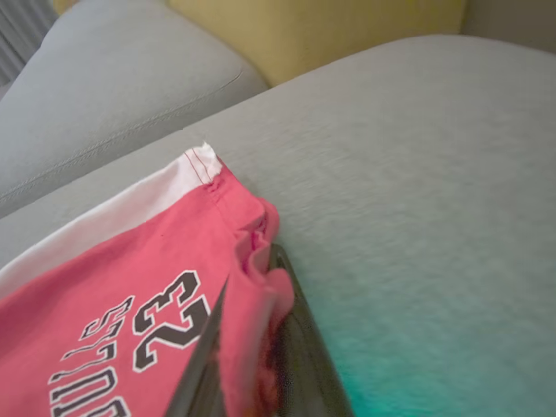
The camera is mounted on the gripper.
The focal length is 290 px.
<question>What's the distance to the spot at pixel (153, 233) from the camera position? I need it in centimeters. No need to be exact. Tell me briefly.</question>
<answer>Somewhere near 16 cm.</answer>
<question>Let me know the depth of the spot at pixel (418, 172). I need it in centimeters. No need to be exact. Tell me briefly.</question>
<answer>I'd estimate 17 cm.</answer>
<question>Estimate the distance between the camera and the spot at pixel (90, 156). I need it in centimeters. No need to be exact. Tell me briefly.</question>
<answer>It's about 38 cm away.</answer>
